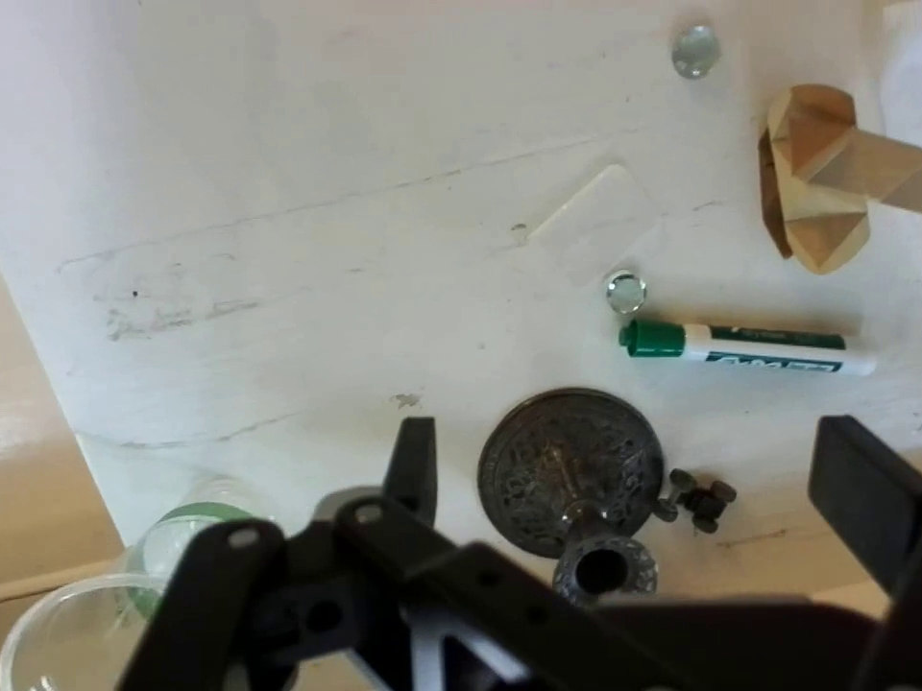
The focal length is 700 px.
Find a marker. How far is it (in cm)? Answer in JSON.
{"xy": [804, 351], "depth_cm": 31.8}
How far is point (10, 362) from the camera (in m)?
0.547
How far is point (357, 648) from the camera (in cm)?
11.6
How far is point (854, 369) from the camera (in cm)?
32.4
